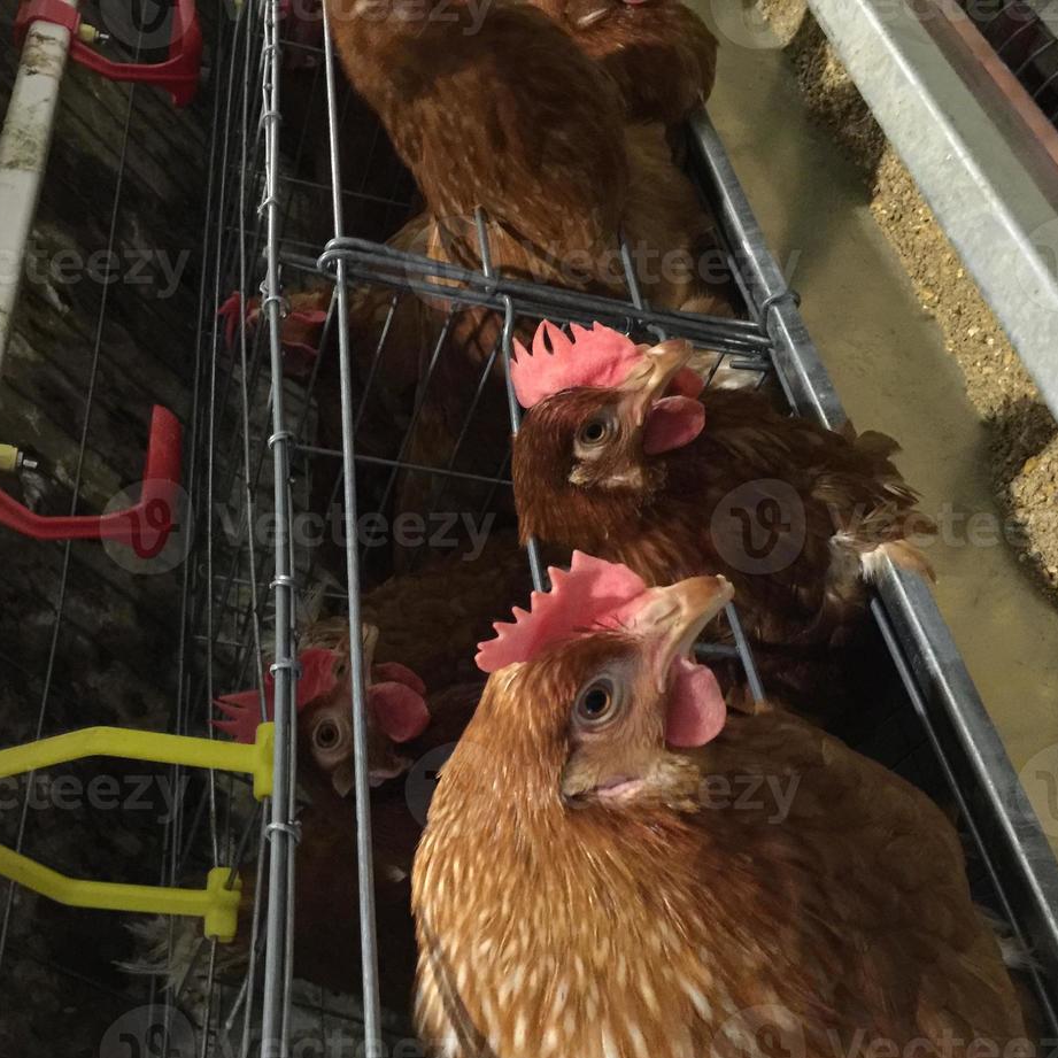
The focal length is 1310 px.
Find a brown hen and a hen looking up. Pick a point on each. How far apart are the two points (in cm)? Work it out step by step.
Brown hen: pixel (398, 735), depth ≈ 51.0 cm
Hen looking up: pixel (704, 484), depth ≈ 51.2 cm
Difference in the image plane ≈ 15.5 cm
Depth difference = 51.2 - 51.0 = 0.2 cm
Distance = √(difference in the image plane² + depth difference²) = √(15.5² + 0.2²) = 15.5 cm
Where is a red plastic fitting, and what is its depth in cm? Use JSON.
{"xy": [21, 518], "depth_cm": 49.1}
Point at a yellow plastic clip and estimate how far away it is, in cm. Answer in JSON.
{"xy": [53, 755], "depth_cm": 41.4}
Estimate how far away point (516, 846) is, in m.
0.400
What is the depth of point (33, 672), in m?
0.601
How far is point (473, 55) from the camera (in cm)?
58.9
